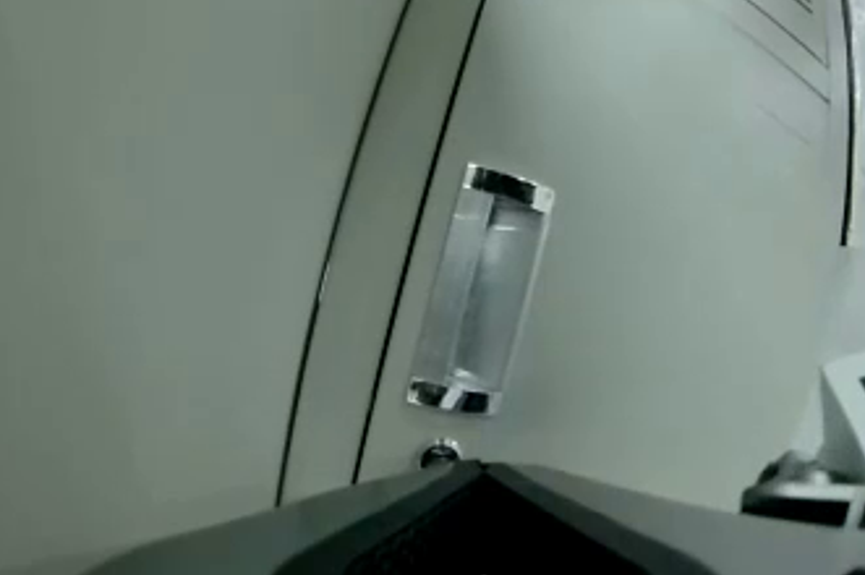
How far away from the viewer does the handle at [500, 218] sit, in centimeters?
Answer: 17.1 cm
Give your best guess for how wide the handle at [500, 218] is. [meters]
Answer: 0.043 m
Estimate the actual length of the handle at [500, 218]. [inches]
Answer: 4.2 in
